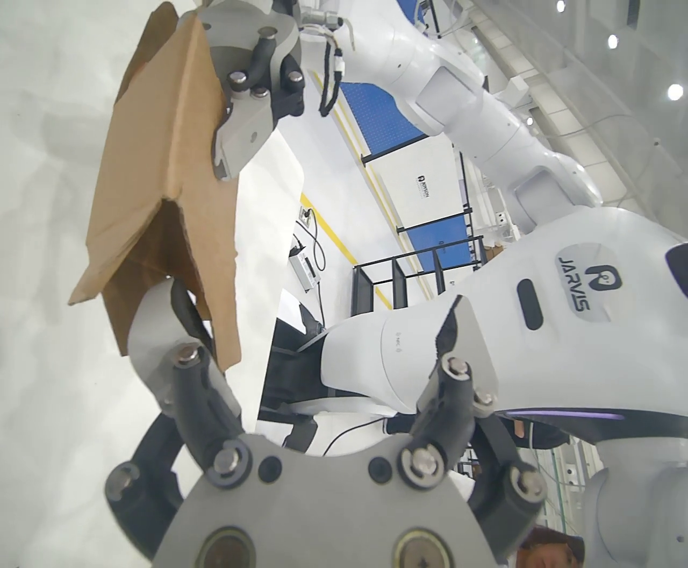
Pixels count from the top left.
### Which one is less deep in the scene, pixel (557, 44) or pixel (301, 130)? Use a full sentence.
Between pixel (301, 130) and pixel (557, 44), the nearer to the camera turns out to be pixel (301, 130).

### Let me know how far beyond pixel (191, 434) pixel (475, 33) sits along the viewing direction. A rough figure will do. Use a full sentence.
Relative to pixel (191, 434), pixel (475, 33) is further back by 424 cm.

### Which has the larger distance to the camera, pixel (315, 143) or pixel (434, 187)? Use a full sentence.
Of the two, pixel (315, 143) and pixel (434, 187), the farther is pixel (434, 187).

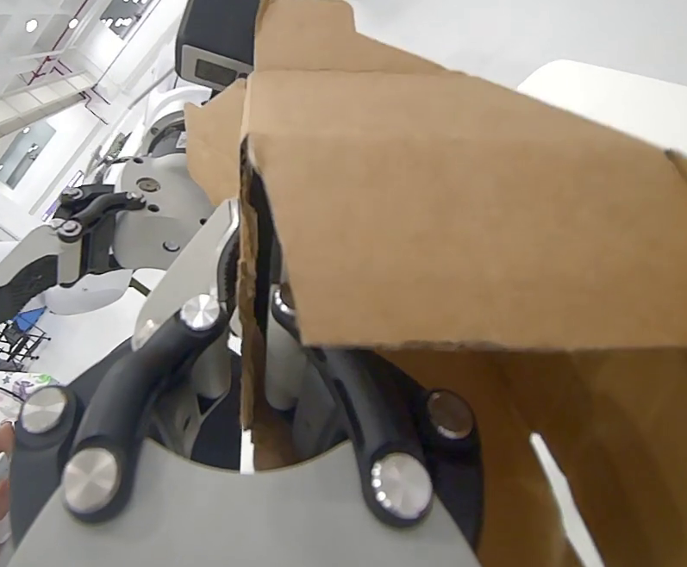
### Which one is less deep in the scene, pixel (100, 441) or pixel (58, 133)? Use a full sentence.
Between pixel (58, 133) and pixel (100, 441), the nearer to the camera turns out to be pixel (100, 441).

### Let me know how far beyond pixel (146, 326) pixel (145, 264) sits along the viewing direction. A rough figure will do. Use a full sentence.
Relative to pixel (146, 326), pixel (145, 264) is further back by 11 cm.

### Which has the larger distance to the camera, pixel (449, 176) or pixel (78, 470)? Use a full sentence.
Of the two, pixel (449, 176) and pixel (78, 470), the farther is pixel (449, 176).

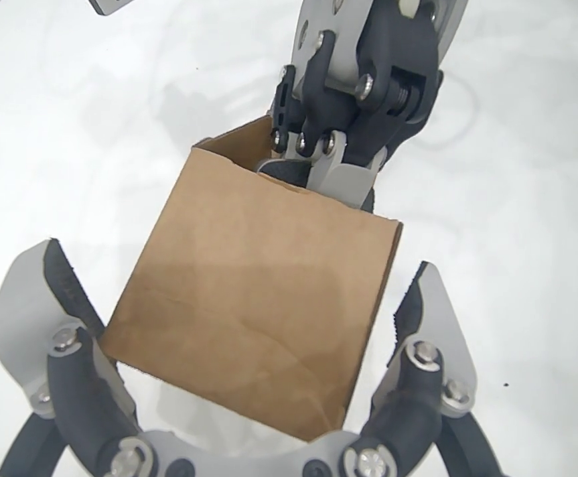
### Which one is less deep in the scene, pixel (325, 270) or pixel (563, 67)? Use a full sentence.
Between pixel (563, 67) and pixel (325, 270), the nearer to the camera turns out to be pixel (325, 270).

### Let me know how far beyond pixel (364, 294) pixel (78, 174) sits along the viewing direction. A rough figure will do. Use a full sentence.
Relative to pixel (364, 294), pixel (78, 174) is further back by 8 cm.

